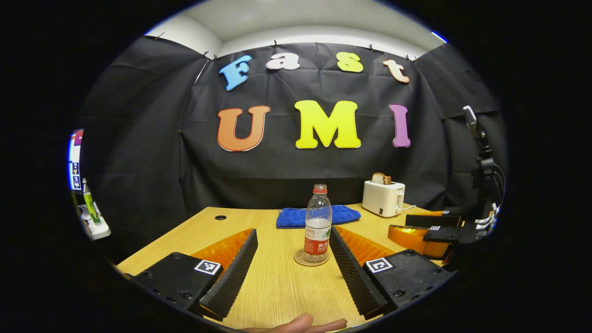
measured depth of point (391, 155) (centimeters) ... 69.0
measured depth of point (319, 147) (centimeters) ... 69.3
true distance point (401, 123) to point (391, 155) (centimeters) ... 23.5
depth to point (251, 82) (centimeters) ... 70.4
